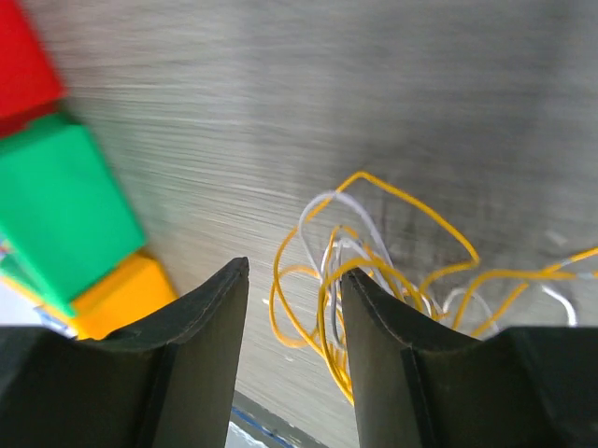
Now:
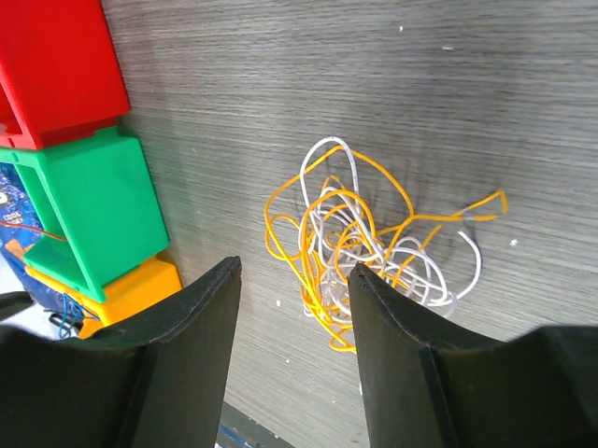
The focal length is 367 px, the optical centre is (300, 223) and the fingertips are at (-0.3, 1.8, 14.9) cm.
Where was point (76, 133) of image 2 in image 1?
[1, 129]
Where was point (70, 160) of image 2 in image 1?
[5, 159]
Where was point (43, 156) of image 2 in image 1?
out of view
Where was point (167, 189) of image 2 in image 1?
[128, 181]
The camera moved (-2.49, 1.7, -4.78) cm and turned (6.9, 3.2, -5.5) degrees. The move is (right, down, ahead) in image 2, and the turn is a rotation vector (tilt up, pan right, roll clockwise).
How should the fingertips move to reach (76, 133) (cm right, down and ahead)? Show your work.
Match in image 1: (1, 129)
Lens distortion: small
With the camera's turn undone = (1, 129) rotated by (-6.9, -3.2, 5.5) degrees = (-17, 142)
Shift in x = -17 - 76 = -93 px
Pixels from centre = -17 - 300 = -317 px
Depth = (focal length * move right - pixels from centre * move ahead) / shift = (367 * (-2.49) - (-317) * (-4.78)) / (-93) = (-913.83 - 1515.26) / (-93) = -2429.09 / (-93) = 26.1 cm
Right of the camera: about -16.2 cm
Down from the camera: about -6.5 cm
From the fingertips = (right, down, depth) - fingertips = (-16.2, -6.5, 26.1) - (-0.3, 1.8, 14.9) = (-15.9, -8.3, 11.2) cm
Between the fingers? no
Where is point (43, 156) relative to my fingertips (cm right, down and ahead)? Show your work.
Match in image 1: out of view, so can't triangulate
Estimated depth: about 23.2 cm
Right of the camera: about -16.5 cm
Down from the camera: about -4.3 cm
From the fingertips = (right, down, depth) - fingertips = (-16.5, -4.3, 23.2) - (-0.3, 1.8, 14.9) = (-16.2, -6.1, 8.3) cm
Between the fingers? no
